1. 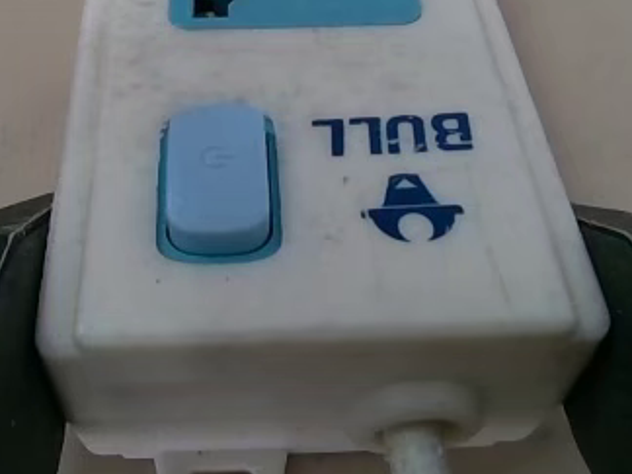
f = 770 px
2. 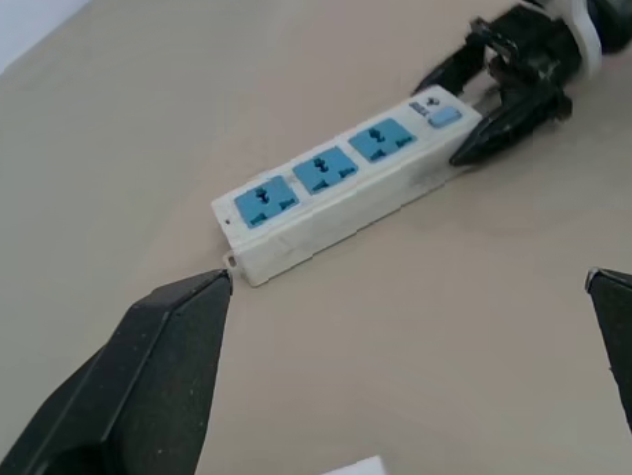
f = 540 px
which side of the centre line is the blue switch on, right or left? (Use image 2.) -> Right
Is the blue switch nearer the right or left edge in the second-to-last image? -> Left
